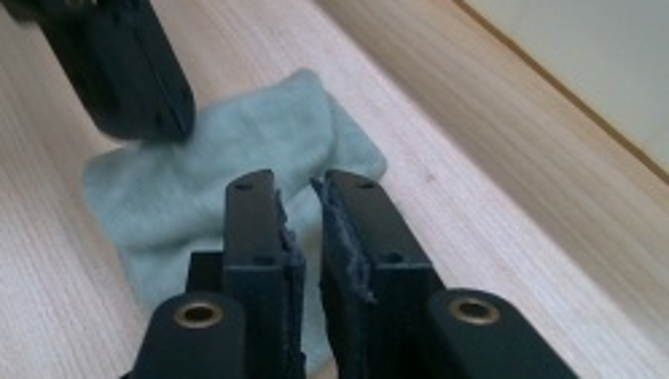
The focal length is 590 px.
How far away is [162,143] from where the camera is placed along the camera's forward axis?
16.3cm

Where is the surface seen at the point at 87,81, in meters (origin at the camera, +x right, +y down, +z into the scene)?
(-0.061, -0.026, 0.136)

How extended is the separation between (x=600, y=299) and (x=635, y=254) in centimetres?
2.0

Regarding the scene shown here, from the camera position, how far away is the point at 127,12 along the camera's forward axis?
136 mm

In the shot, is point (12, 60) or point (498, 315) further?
point (12, 60)

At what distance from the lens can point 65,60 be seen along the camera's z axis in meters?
0.133

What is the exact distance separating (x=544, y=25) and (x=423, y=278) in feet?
0.515

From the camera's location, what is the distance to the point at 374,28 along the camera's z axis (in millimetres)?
226

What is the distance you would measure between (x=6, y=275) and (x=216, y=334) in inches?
5.80

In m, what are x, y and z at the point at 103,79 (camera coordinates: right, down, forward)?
(-0.056, -0.027, 0.134)

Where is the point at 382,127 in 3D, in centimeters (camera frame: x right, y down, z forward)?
(1.6, -2.1, 20.7)

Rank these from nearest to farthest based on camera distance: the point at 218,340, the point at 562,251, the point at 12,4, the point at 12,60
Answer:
the point at 218,340 < the point at 12,4 < the point at 562,251 < the point at 12,60

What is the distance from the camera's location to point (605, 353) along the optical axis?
17.7 cm

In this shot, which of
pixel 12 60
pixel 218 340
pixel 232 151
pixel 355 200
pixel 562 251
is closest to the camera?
pixel 218 340

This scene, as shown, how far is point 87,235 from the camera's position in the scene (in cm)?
18.2

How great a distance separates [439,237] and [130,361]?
0.332 ft

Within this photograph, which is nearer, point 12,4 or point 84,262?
point 12,4

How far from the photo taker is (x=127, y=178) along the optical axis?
16.5 centimetres

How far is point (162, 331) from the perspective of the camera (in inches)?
2.36

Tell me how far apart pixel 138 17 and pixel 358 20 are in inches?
4.25

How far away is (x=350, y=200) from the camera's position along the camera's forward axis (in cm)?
8.6

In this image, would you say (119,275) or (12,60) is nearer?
(119,275)

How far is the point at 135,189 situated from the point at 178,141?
0.066 feet
